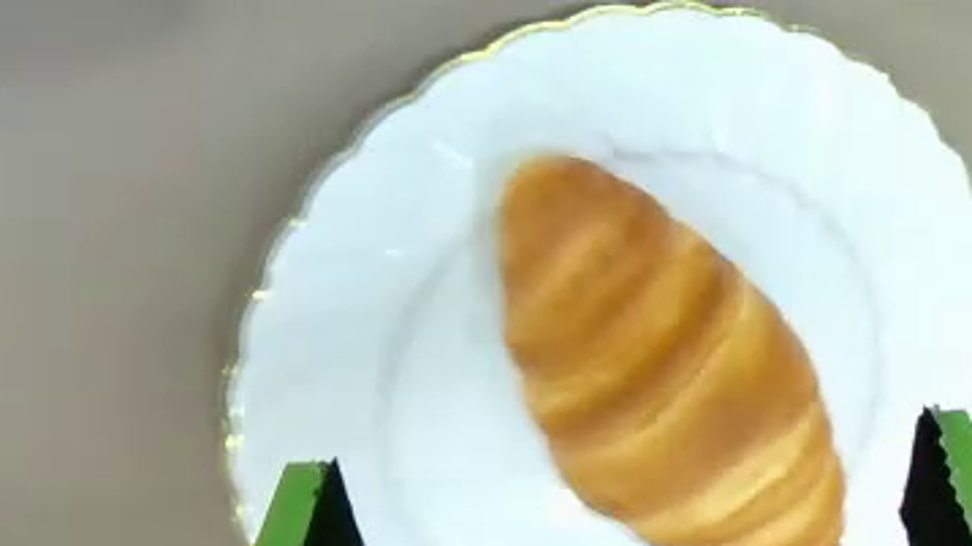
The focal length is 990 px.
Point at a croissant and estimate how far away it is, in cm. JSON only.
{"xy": [671, 392], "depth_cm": 22.3}
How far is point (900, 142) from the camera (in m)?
0.258
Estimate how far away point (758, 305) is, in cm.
23.7
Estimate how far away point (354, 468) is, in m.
0.247
